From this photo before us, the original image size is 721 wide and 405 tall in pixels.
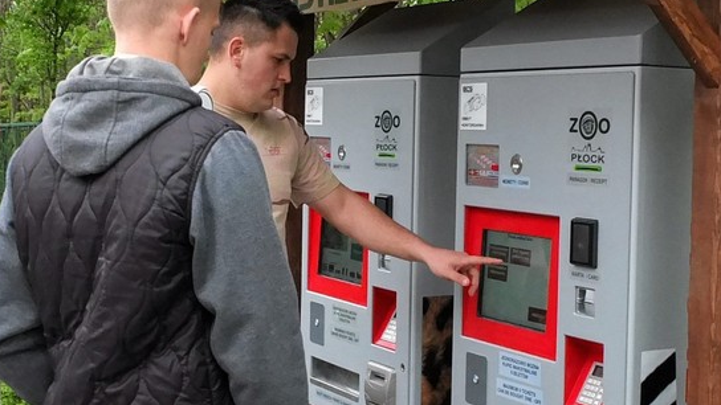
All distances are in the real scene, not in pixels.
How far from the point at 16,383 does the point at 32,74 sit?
33.5 feet

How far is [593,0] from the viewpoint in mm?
3332

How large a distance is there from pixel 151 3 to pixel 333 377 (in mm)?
2363

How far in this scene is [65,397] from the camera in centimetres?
223

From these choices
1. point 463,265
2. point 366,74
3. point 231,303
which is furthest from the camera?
point 366,74

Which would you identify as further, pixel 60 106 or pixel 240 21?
pixel 240 21

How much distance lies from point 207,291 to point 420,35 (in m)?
2.16

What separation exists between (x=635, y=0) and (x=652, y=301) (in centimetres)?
82

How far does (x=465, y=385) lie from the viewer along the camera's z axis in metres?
3.57

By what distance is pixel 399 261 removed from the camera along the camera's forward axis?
155 inches

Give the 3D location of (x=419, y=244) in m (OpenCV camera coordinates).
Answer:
(0.18, 0.12, 3.54)

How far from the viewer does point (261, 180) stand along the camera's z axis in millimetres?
2160

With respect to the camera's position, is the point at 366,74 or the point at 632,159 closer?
the point at 632,159

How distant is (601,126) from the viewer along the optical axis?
9.96 feet

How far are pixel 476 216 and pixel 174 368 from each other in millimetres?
1584

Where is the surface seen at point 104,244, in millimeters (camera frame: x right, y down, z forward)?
(-462, 75, 2146)

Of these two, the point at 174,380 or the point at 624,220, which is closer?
the point at 174,380

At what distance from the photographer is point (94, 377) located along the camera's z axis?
2.18 meters

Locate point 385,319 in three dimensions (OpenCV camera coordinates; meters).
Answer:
(0.09, 0.41, 4.14)

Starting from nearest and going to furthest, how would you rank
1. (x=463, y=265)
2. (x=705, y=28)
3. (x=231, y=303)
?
(x=231, y=303) < (x=705, y=28) < (x=463, y=265)

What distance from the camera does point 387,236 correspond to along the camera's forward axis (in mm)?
3637

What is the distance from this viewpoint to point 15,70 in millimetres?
15129

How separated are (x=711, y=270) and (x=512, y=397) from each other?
0.79 meters
